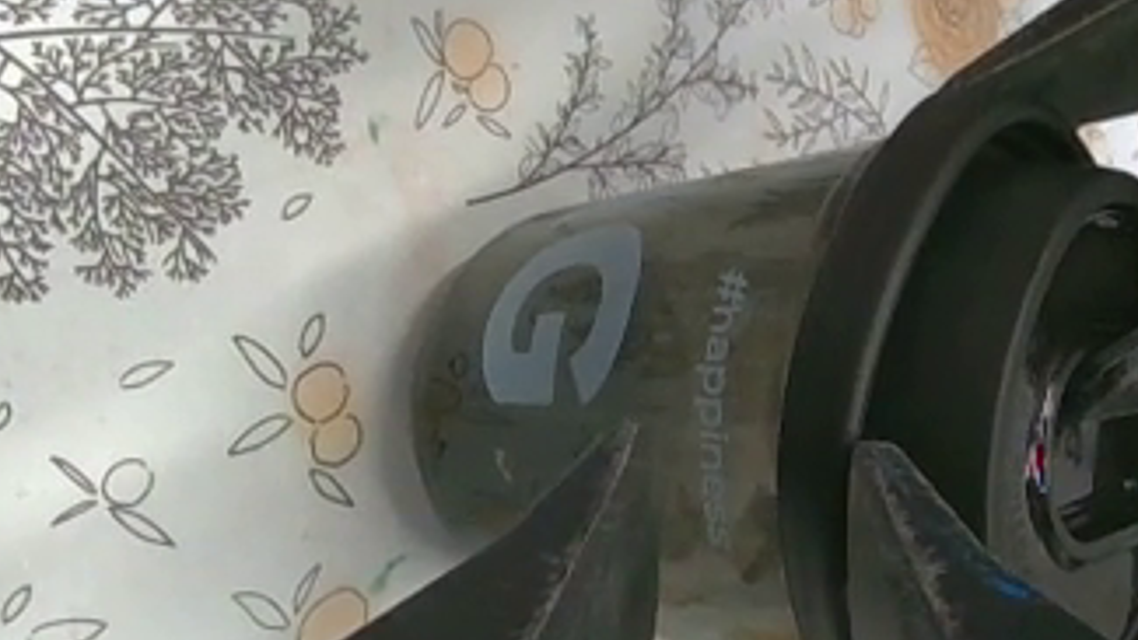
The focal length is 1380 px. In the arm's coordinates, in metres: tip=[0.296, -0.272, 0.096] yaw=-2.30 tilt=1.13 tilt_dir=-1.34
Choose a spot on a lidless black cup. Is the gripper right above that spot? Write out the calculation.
Lidless black cup: pixel (649, 306)
Going straight down, the gripper lands at: (297, 405)
Offset right in the image: about 0.017 m
Offset up in the image: about 0.015 m
Image right, in the arm's axes = (cos(yaw), sin(yaw)) = (cos(-2.30), sin(-2.30)) = (-0.666, -0.746)
Image up, in the arm's axes = (-sin(yaw), cos(yaw)) = (0.746, -0.666)
Move = offset right * image right + offset up * image up = 0.017 * (-0.666, -0.746) + 0.015 * (0.746, -0.666) = (0.000, -0.023) m
Goal = tip + move = (0.296, -0.272) + (0.000, -0.023) = (0.296, -0.295) m
Length of the move = sqrt(0.000^2 + (-0.023)^2) = 0.023 m
Lined up (within 0.02 m)? 0.023 >= 0.02, so no
